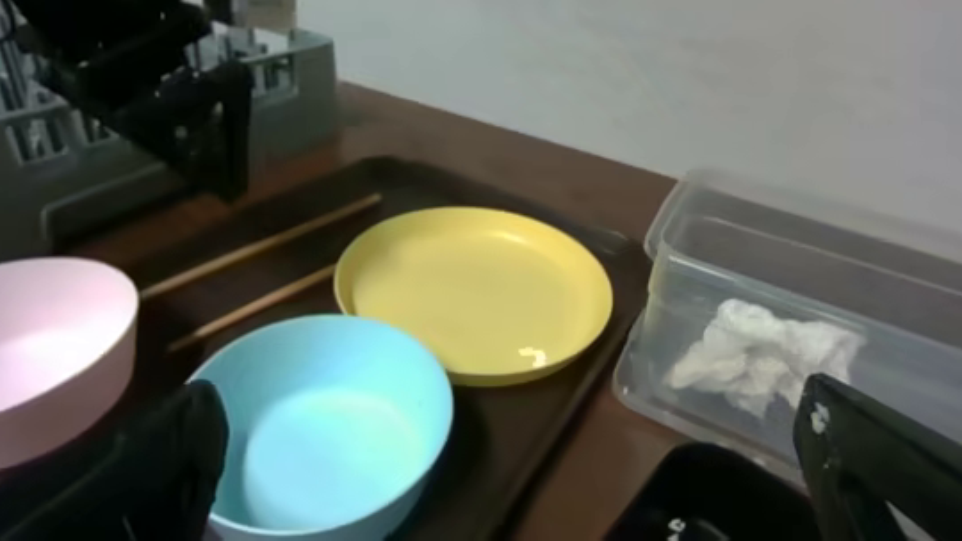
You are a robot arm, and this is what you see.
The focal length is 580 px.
**Question:** Which would be closer to the fingertips, the tub @ (x=861, y=257) or the blue bowl @ (x=319, y=417)?
**Answer:** closer: the blue bowl

